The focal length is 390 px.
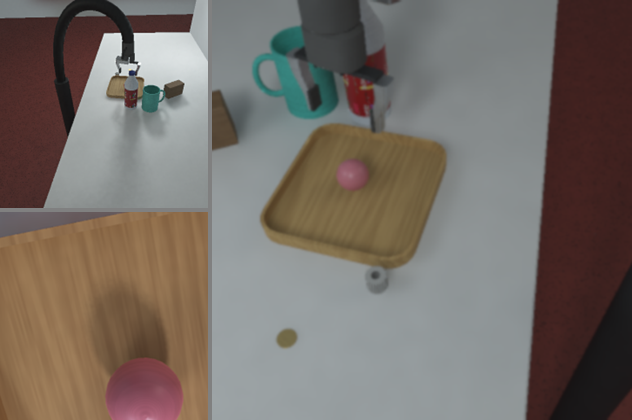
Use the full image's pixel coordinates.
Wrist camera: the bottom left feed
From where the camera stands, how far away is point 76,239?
0.698 feet

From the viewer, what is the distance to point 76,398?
23.8 centimetres

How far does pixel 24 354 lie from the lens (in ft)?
0.766

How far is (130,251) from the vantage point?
212 mm

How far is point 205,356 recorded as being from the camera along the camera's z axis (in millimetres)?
225
